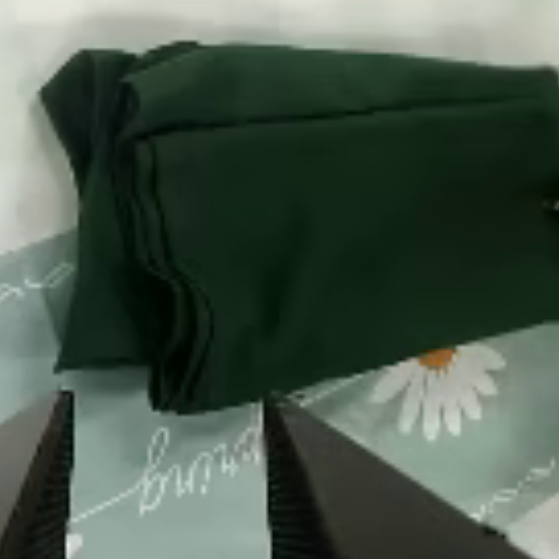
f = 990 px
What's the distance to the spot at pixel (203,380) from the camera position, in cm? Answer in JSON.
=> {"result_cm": 46.4}
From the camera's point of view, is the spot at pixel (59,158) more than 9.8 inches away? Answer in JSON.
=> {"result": true}
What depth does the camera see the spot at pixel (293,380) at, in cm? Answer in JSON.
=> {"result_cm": 49.5}
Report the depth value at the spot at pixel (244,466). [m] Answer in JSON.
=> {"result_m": 0.511}
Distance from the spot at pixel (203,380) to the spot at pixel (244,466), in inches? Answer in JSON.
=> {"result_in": 2.8}
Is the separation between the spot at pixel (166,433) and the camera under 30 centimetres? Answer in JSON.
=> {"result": false}
